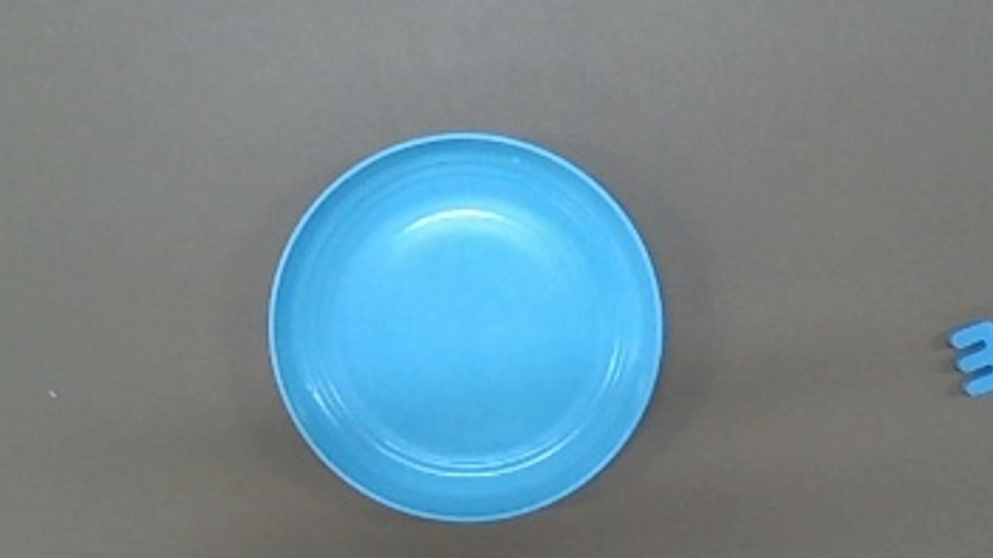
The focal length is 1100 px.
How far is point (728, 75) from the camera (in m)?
0.560
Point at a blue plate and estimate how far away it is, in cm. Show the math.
Position in the image: (468, 321)
Endpoints: (270, 327), (660, 327)
Span in pixels = 660 - 270 = 390 px
Actual span ≈ 19.6 cm
Distance = focal length * actual span / span in pixels = 1100 * 19.6 / 390 = 55.3 cm
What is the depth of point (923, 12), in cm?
55.7
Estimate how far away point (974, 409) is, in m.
0.583
